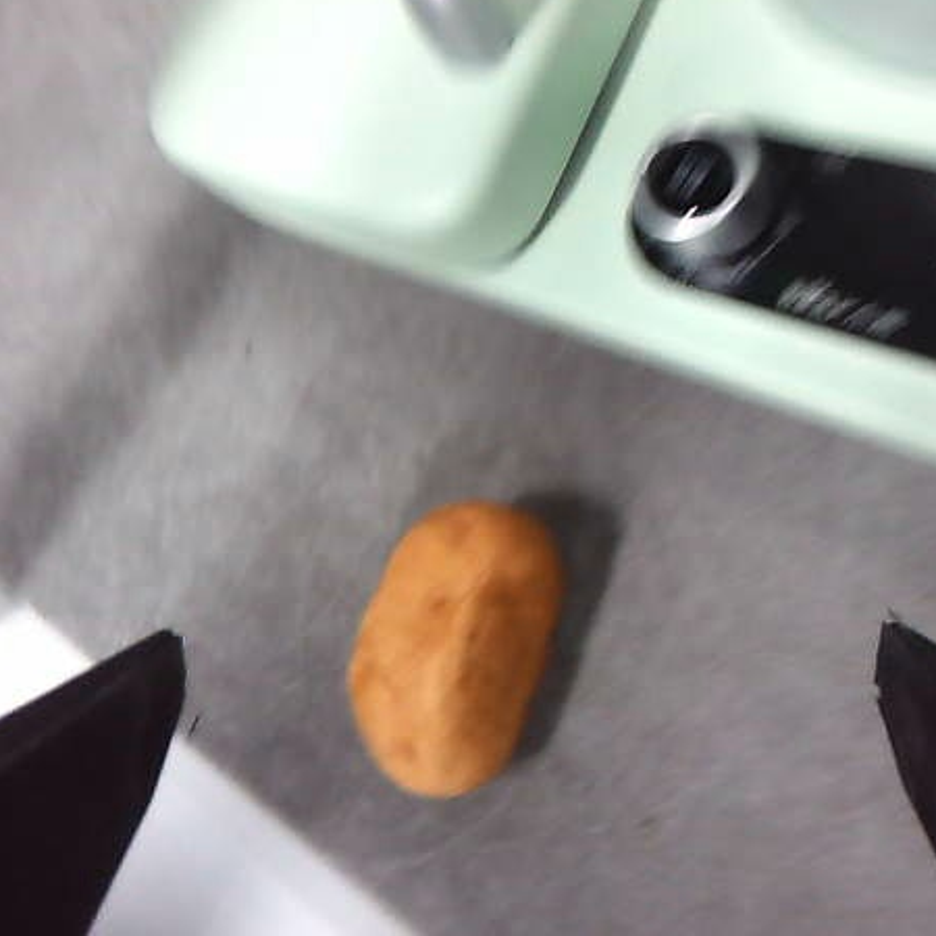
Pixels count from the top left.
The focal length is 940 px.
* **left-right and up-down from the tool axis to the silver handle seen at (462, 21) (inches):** 0.7 to the left, 3.3 up
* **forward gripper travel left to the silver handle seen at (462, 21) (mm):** 169
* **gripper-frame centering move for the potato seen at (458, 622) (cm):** 2.1 to the left, 7.8 down
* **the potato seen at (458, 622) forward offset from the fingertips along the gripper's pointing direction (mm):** 130
